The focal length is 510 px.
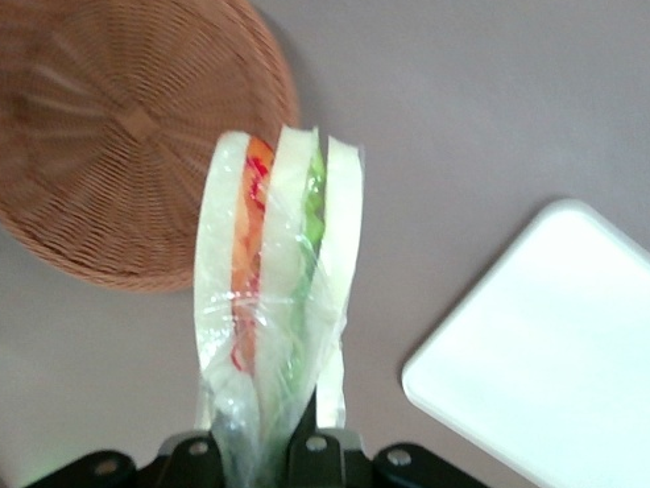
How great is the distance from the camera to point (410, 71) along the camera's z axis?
17.57 inches

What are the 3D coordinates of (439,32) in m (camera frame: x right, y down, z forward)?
(0.100, -0.183, 0.434)

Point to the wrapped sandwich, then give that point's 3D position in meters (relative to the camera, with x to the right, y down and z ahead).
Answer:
[274, 290], at (-0.014, 0.013, 0.146)

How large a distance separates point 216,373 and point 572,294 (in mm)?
462

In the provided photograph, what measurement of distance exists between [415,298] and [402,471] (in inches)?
16.68

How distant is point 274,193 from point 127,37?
36.0 centimetres

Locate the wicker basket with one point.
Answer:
(102, 104)

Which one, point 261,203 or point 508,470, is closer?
point 261,203

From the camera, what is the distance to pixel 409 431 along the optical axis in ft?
1.891

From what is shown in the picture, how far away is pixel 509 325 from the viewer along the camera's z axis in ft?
1.711

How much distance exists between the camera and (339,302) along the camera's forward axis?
147 millimetres

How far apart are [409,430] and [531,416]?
136 millimetres

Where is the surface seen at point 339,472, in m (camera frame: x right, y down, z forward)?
(0.003, 0.047, 0.107)

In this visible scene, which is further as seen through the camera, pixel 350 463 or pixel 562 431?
pixel 562 431

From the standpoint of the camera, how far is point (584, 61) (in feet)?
1.424

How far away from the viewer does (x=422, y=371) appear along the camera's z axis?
1.787 feet

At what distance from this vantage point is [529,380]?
0.543 metres

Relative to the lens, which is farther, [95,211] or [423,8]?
[95,211]

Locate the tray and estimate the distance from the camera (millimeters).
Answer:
(601,367), 534 millimeters

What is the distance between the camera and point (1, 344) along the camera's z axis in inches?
22.47
